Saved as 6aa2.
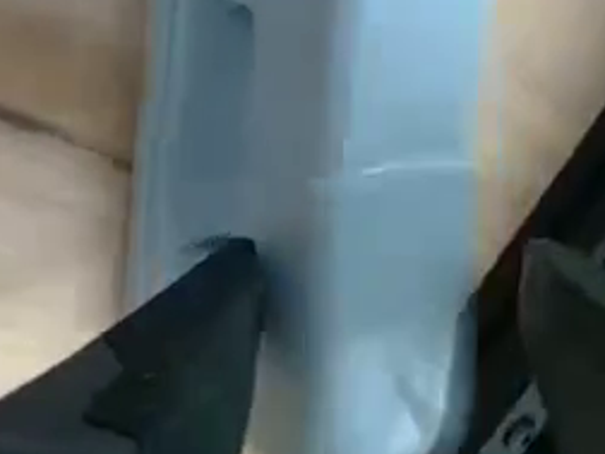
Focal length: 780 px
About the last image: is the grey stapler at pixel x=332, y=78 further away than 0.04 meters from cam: yes
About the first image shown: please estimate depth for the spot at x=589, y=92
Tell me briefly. The spot at x=589, y=92 sits about 0.179 meters away.
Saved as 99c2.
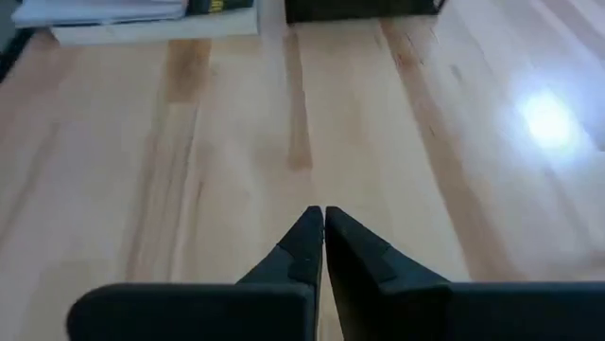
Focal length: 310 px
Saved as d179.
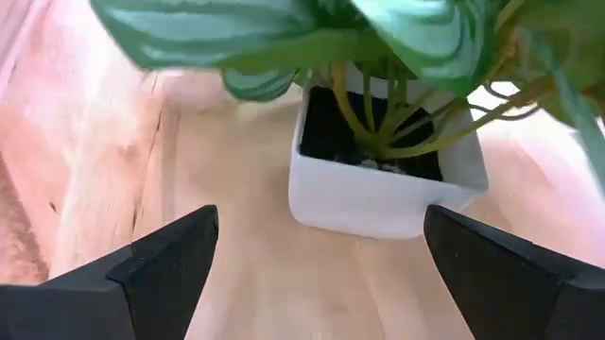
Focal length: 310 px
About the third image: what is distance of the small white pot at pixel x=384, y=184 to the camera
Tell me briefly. Roughly 0.119 meters.
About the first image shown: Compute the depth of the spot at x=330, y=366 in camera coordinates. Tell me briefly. Close to 0.101 meters.
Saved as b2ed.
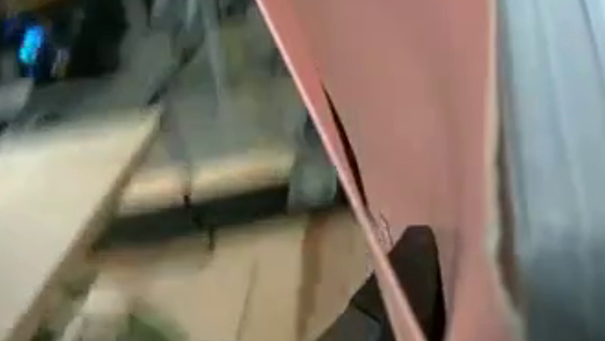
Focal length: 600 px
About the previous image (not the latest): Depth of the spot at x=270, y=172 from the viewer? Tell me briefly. Around 0.179 meters.
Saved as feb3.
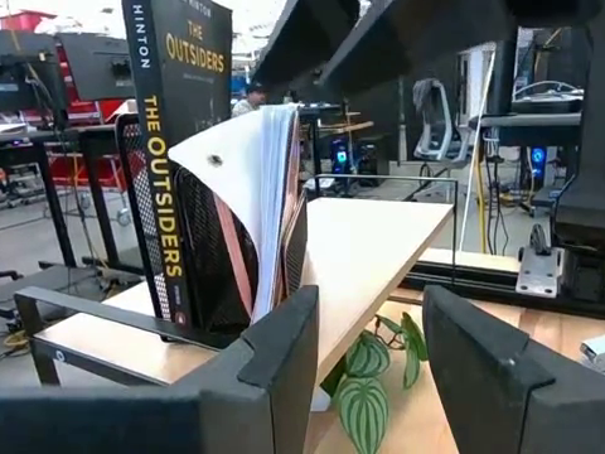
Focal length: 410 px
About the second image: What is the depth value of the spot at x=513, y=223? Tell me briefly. Depth: 0.217 meters.
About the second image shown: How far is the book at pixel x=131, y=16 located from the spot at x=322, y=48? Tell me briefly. Roughly 0.197 meters.
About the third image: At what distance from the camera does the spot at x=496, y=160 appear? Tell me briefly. 0.208 meters or so.
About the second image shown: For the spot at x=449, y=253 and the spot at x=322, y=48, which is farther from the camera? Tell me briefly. I think the spot at x=322, y=48.
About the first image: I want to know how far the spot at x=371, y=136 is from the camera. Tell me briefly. It's 0.093 meters away.
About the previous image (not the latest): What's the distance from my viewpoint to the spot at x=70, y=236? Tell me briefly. Somewhere near 0.361 meters.
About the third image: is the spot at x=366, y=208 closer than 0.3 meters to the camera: yes
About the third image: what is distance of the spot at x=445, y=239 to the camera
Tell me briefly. Maybe 0.095 meters.
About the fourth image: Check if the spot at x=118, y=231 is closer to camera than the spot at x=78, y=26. yes
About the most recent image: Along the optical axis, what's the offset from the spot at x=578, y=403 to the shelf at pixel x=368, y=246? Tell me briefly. 0.341 meters.
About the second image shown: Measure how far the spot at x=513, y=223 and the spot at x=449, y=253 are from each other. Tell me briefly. I'd say 0.055 meters.
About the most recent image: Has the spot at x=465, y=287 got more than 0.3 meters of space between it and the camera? yes
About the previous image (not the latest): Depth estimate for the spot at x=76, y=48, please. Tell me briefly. Its depth is about 3.769 meters.
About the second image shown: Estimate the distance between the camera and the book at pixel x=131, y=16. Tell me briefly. I'd estimate 0.313 meters.
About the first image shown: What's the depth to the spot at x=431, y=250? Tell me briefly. Around 0.105 meters.
